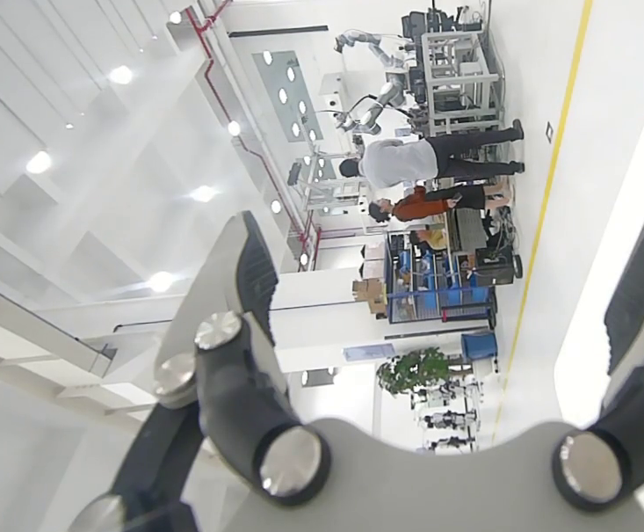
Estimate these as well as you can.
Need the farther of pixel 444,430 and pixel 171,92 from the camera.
Pixel 444,430.

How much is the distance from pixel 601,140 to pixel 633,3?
About 0.67 metres.

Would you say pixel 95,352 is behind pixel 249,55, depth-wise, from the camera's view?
No.

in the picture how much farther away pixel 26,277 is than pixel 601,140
About 2.63 metres.

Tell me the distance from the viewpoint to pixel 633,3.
About 1.13 metres.

